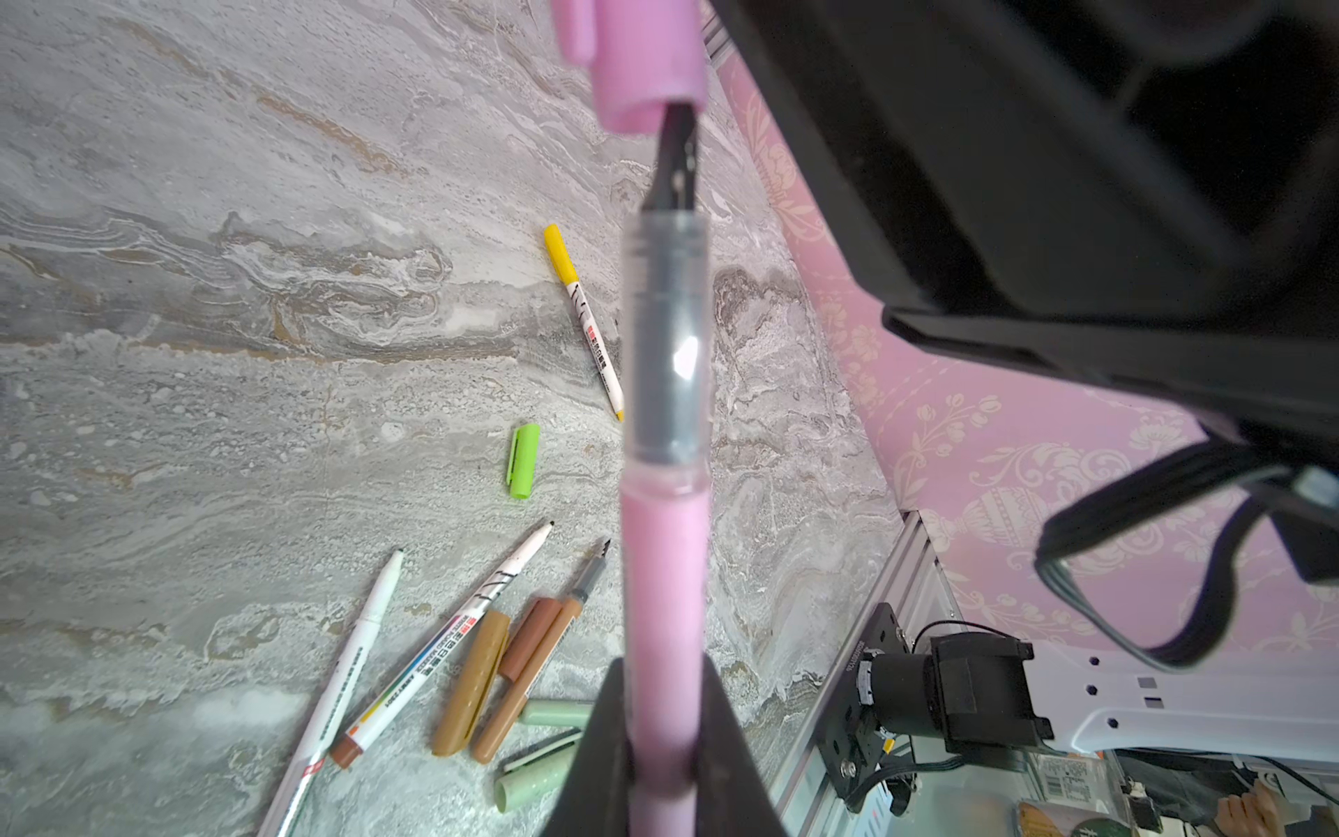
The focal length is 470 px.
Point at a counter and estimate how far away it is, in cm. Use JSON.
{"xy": [217, 363], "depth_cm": 19.9}
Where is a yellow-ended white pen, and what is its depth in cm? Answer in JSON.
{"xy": [583, 319], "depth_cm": 33.9}
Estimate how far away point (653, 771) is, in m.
0.069
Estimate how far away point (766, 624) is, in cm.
39.2
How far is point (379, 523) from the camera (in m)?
0.223
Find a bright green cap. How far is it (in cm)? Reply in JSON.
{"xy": [524, 461], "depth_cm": 27.4}
